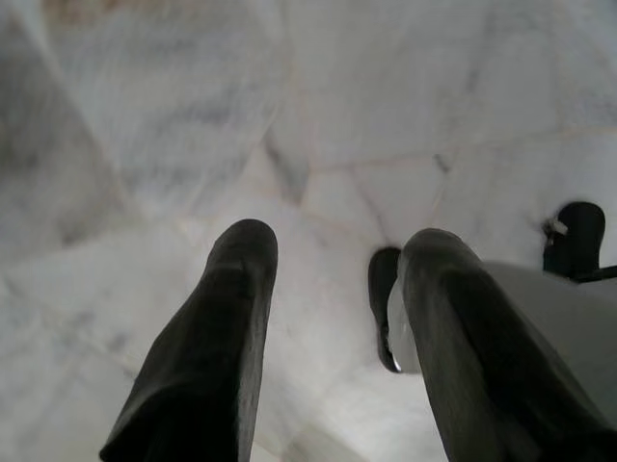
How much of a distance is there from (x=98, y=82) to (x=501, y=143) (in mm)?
640

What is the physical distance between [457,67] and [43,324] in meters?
0.80

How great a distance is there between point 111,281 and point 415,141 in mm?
543

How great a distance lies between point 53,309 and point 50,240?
119 millimetres

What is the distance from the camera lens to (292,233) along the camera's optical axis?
0.63 metres

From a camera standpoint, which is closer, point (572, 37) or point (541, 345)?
point (541, 345)

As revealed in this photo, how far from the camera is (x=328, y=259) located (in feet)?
2.07

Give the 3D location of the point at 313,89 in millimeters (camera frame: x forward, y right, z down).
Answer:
(605, 0, -225)

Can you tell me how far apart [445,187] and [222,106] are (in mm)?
372

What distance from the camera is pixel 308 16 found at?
1.953 ft

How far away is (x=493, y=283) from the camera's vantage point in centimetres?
7.5

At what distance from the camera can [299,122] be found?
0.61 meters

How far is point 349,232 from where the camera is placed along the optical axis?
24.61 inches

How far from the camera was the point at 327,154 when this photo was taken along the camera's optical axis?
2.015 feet

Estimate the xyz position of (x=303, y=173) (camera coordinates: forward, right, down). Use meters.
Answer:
(0.619, -0.017, -0.095)

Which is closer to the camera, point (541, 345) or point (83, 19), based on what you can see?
point (541, 345)

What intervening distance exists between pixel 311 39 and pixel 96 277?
0.52 meters

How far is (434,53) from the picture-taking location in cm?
59.4

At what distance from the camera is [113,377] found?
26.24 inches

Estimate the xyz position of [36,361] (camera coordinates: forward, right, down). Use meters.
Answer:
(0.671, -0.478, 0.219)

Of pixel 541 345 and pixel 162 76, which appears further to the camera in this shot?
pixel 162 76
